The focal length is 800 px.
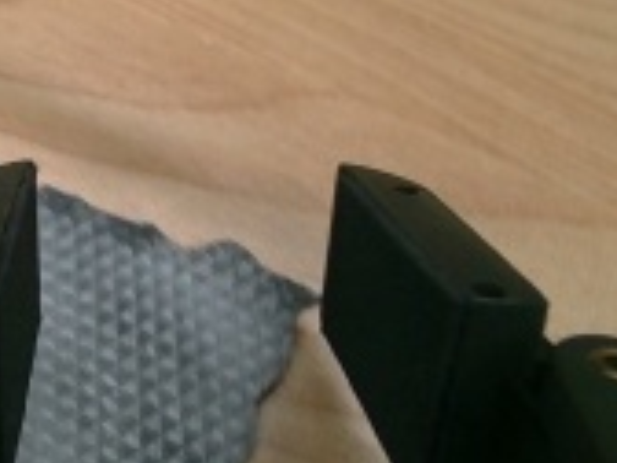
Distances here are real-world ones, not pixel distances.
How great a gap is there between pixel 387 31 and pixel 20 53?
66 mm

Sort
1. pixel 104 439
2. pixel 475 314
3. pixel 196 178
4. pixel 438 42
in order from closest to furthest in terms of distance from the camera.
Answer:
pixel 475 314 < pixel 104 439 < pixel 196 178 < pixel 438 42

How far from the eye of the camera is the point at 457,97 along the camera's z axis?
14.5 cm

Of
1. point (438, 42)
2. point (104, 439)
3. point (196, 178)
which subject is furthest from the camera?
point (438, 42)

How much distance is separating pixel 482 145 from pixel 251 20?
45 millimetres

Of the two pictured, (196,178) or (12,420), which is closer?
(12,420)

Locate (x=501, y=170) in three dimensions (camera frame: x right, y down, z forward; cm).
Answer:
(3.0, -1.0, 13.9)

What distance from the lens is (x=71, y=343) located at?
0.112m

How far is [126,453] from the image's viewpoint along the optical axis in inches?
4.22

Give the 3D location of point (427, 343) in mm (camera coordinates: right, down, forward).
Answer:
(10, 10, 79)

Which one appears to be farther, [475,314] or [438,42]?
[438,42]

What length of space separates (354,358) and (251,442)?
0.021 m

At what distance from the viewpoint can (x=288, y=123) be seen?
13.7 cm

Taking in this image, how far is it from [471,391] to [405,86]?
0.078 m

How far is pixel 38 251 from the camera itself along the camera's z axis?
11.8 centimetres

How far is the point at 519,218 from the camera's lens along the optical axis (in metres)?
0.135

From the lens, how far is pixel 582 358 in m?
0.075

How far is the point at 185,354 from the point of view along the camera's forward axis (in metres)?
0.114

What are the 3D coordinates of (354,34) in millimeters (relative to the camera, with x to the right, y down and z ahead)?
(8, -35, 148)

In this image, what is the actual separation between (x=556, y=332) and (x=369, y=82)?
0.050 meters

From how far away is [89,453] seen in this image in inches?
4.18

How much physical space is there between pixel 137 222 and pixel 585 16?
9.1 centimetres

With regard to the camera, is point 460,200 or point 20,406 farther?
point 460,200
